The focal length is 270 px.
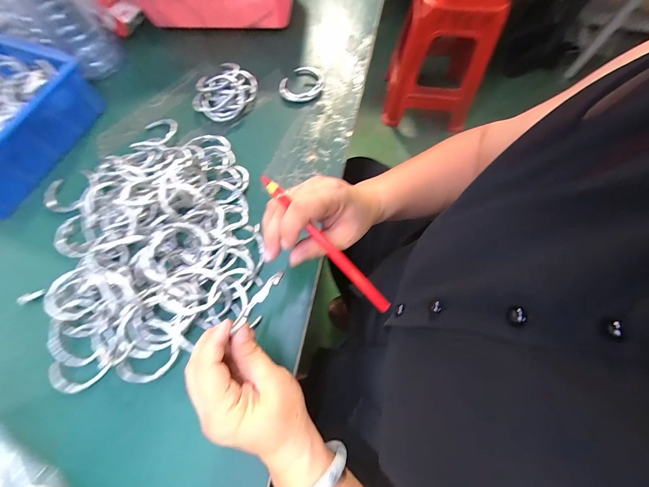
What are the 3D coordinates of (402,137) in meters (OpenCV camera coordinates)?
(0.387, -0.526, 1.359)

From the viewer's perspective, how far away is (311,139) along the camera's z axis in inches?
15.56

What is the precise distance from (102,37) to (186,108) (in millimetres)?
184

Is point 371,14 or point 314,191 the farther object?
point 371,14

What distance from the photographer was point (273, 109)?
41.8cm

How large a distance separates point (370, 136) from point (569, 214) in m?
1.238

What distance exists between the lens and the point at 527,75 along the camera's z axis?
1479mm

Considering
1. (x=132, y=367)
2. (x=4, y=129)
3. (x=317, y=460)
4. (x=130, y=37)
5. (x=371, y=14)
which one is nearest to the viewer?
(x=317, y=460)

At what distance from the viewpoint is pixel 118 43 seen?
457 mm

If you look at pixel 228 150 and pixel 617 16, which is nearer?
pixel 228 150

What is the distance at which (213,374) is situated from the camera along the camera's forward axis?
19.3 centimetres

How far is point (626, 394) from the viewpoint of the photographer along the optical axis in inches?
4.92

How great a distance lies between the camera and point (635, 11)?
4.173 feet

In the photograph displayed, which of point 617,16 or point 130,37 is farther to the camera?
point 617,16

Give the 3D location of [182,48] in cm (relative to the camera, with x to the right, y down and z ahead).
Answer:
(-24.5, -33.7, 47.2)

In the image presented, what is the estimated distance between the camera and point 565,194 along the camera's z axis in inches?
6.64

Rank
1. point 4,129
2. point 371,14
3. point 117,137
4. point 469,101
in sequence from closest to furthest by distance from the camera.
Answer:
point 4,129 < point 117,137 < point 371,14 < point 469,101

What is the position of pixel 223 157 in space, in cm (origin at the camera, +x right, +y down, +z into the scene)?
(-13.8, -11.7, 37.4)

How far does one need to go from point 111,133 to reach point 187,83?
0.140 m

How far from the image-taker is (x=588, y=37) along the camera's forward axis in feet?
4.501

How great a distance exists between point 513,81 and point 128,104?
182.9 cm

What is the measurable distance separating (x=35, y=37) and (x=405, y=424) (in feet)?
2.176

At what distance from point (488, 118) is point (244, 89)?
1.684 m
